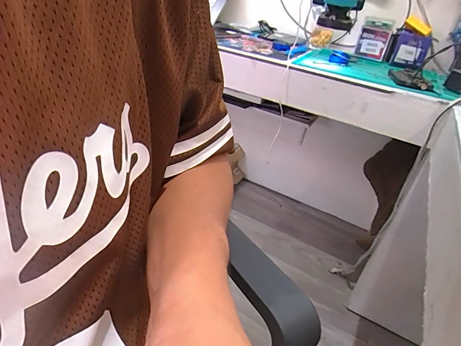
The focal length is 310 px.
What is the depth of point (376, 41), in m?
0.895
